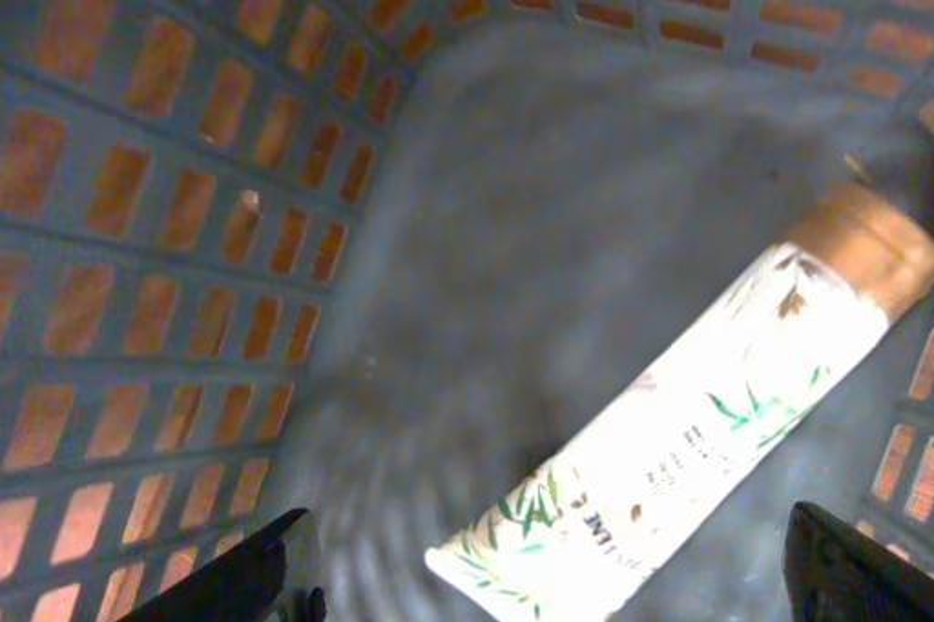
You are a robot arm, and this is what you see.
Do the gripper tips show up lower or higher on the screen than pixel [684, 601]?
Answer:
The gripper tips are higher in the photo.
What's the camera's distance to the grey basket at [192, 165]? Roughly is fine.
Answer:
Around 20 centimetres.
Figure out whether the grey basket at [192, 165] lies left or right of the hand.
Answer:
My answer: left.
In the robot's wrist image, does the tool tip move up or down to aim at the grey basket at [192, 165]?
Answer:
Needs to go up.
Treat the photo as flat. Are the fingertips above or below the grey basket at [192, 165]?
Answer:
The fingertips appear below the grey basket at [192, 165] in the photo.
